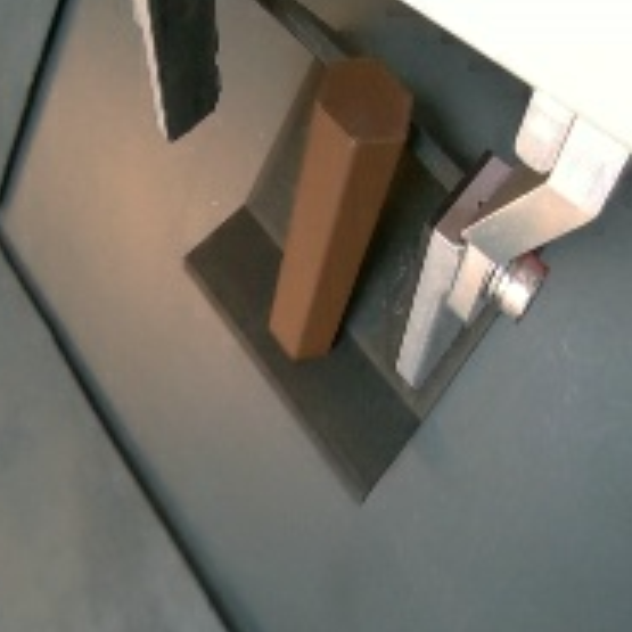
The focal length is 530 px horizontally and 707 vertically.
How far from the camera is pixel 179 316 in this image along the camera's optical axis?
30.7cm

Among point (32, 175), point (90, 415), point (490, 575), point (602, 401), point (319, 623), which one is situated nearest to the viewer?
point (602, 401)

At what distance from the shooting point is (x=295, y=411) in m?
0.237

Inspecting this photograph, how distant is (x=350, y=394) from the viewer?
0.243 metres

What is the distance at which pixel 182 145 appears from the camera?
0.296 metres

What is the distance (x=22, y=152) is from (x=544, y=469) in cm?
35.3

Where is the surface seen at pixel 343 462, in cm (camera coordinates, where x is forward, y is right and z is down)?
(22.9, 1.1, 4.7)

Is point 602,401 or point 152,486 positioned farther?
point 152,486

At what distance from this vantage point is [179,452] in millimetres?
316

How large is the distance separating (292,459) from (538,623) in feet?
0.408

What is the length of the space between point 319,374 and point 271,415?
0.053m

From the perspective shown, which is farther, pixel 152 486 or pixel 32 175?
pixel 32 175

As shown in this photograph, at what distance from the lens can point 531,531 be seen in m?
0.234

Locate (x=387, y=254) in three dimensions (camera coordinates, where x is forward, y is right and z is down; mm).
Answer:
(244, 32, -21)

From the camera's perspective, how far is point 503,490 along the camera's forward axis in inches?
9.35

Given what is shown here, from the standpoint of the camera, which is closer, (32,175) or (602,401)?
(602,401)

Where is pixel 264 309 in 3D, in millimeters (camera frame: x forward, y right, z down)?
(252, -25, -2)

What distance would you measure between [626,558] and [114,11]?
33.2 centimetres

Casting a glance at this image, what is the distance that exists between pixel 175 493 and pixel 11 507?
0.100m

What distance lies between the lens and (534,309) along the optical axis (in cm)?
22.7

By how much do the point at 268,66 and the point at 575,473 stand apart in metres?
0.197

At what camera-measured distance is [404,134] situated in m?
0.166

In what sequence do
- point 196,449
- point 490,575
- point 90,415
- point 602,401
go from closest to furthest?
point 602,401 → point 490,575 → point 196,449 → point 90,415
